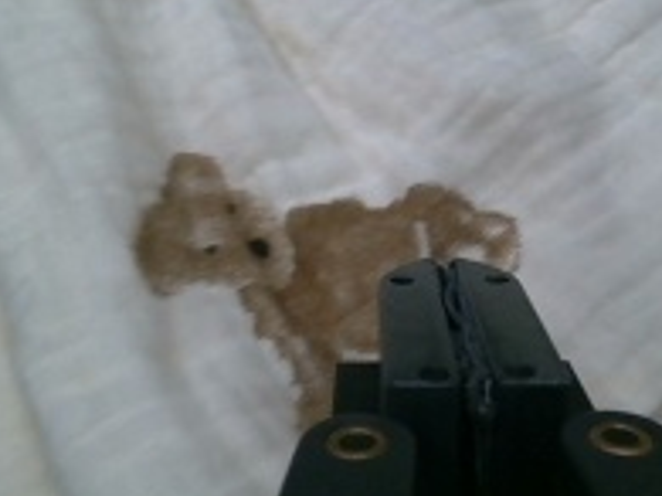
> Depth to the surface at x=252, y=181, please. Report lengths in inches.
About 6.5 inches
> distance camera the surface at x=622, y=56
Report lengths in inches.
About 6.5 inches
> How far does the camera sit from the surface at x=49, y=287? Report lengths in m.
About 0.153 meters
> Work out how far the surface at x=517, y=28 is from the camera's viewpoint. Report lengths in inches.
About 6.9 inches
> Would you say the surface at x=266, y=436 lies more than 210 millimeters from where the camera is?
No
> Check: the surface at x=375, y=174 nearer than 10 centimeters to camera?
No
